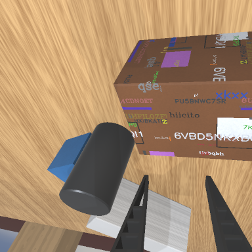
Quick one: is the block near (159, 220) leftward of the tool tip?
Yes.

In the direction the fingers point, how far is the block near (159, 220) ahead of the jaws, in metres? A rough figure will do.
The block near (159, 220): 0.04 m.

